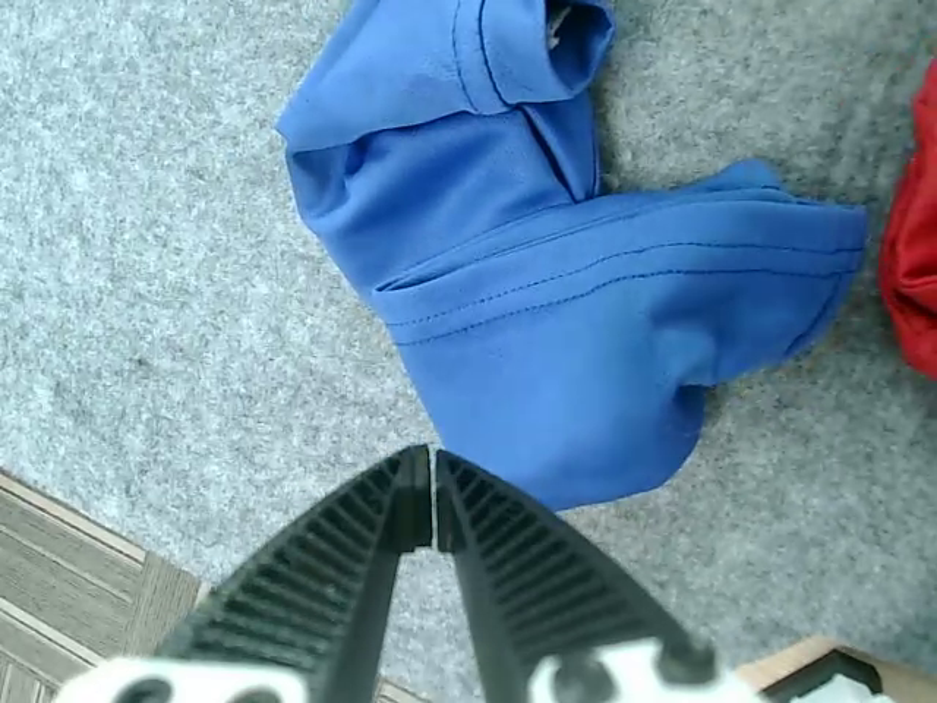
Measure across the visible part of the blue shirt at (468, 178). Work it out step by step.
Physical span ≈ 16.7 cm
Edges: (319, 58), (722, 381)
Apparent span = √((722 − 319)² + (381 − 58)²) = 516 px
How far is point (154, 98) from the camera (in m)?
0.263
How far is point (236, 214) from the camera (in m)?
0.259
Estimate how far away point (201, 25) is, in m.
0.254
